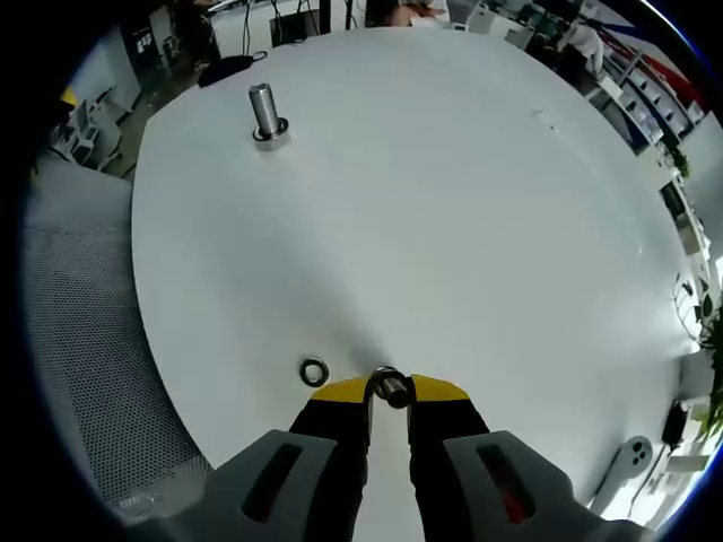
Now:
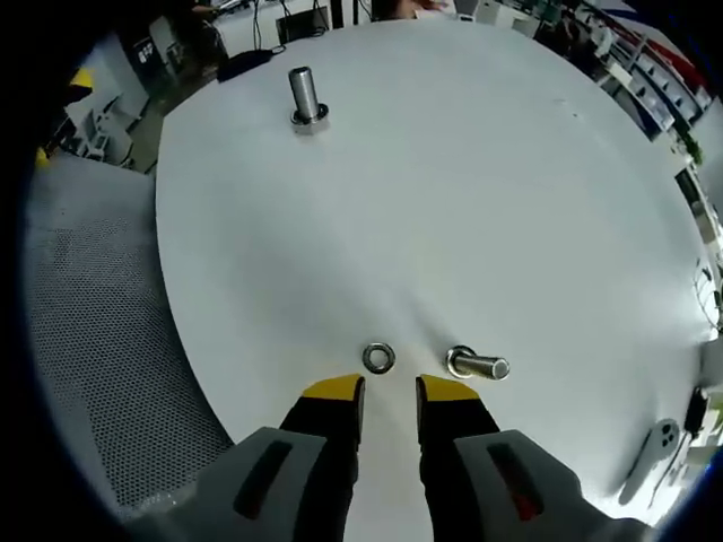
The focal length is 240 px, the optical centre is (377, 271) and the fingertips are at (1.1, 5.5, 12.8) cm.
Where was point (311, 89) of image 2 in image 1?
[271, 106]
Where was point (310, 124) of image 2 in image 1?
[270, 140]
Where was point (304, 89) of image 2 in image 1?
[264, 106]
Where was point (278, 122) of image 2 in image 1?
[241, 138]
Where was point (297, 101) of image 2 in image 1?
[258, 117]
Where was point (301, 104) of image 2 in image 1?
[261, 120]
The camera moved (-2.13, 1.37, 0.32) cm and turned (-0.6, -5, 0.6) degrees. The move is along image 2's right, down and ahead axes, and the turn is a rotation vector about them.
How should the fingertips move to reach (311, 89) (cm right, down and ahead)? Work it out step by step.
Match in image 1: (271, 106)
Lens distortion: too large to triangulate
Depth by eye ~ 15.3 cm
Right of the camera ~ -5.6 cm
Down from the camera ~ -15.4 cm
From the fingertips = (right, down, depth) - fingertips = (-5.6, -15.4, 15.3) - (1.1, 5.5, 12.8) = (-6.7, -20.9, 2.5) cm
Is that point where the fingertips would close? no
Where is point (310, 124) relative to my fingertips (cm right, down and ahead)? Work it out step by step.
Match in image 1: (270, 140)
Lens distortion: too large to triangulate
Depth by eye ~ 18.0 cm
Right of the camera ~ -6.1 cm
Down from the camera ~ -13.3 cm
From the fingertips = (right, down, depth) - fingertips = (-6.1, -13.3, 18.0) - (1.1, 5.5, 12.8) = (-7.2, -18.8, 5.2) cm
Is that point where the fingertips would close? no
